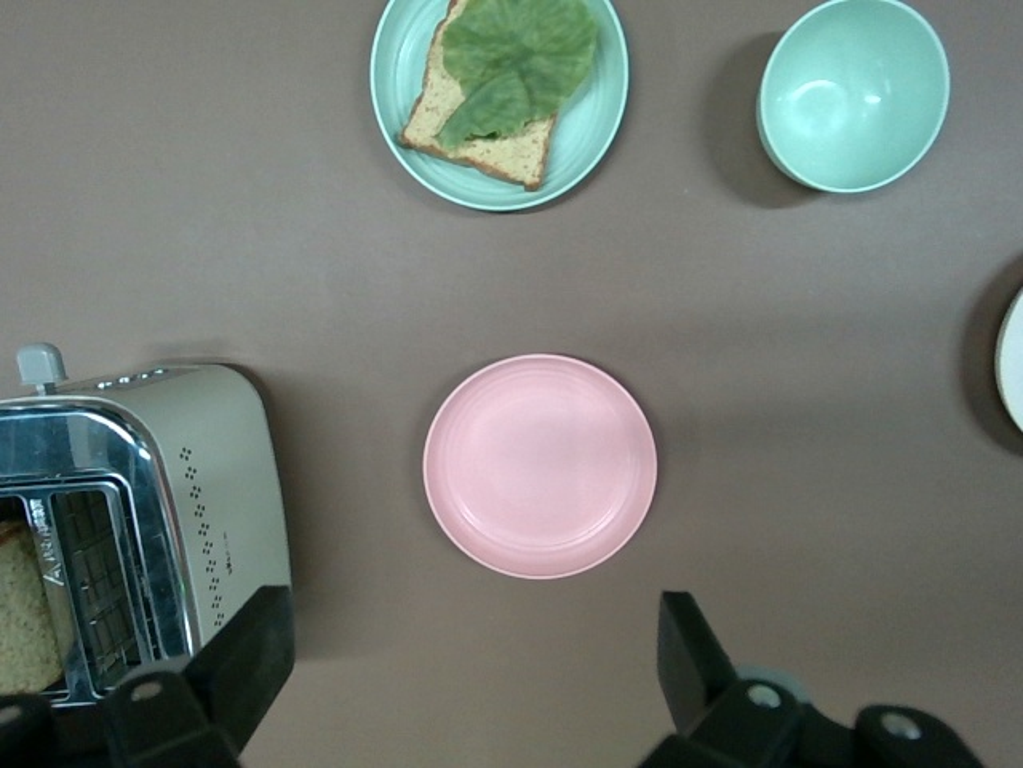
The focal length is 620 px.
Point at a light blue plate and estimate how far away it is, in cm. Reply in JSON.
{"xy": [592, 119], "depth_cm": 49.1}
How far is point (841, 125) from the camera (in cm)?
48.8
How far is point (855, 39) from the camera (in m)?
0.464
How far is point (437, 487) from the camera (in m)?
0.543
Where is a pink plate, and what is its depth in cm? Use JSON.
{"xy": [541, 455], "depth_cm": 54.7}
